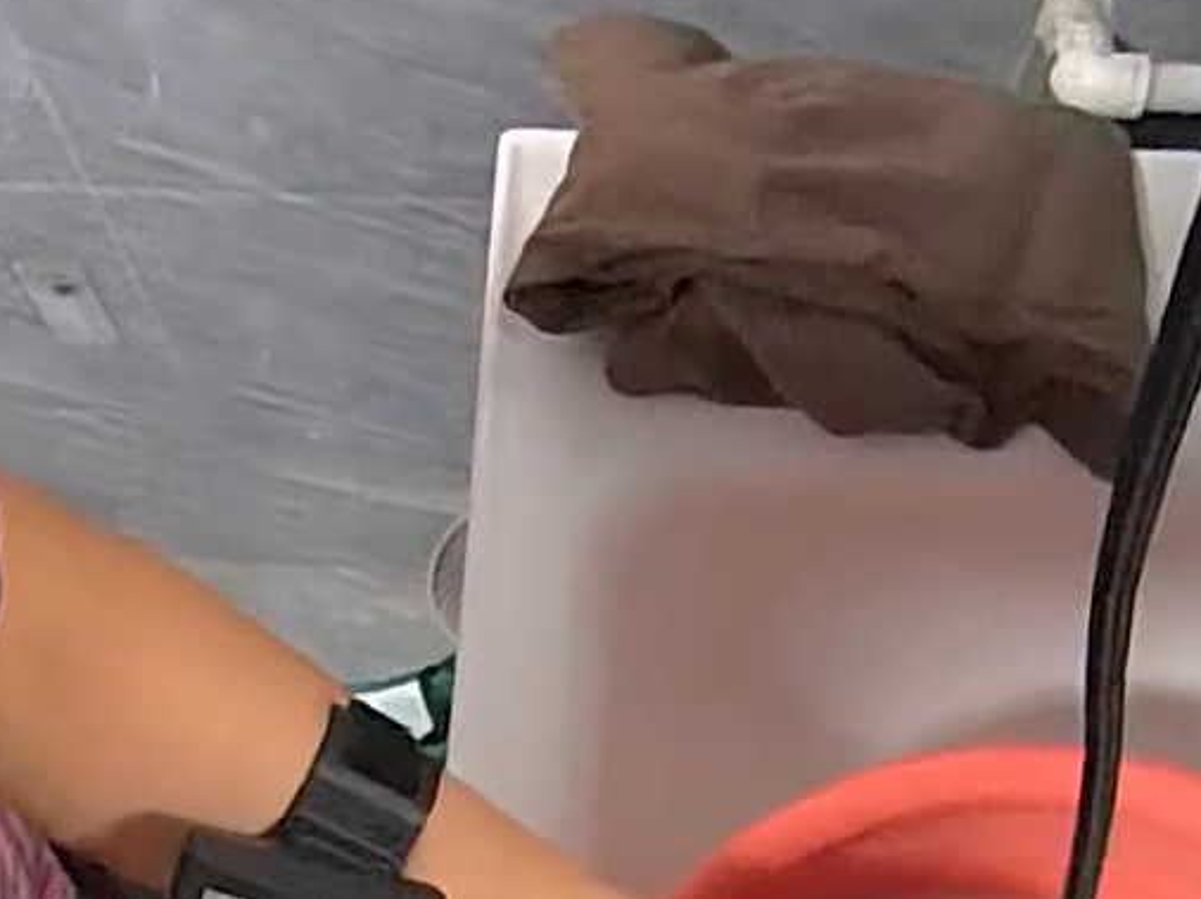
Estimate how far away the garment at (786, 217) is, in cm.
63.8
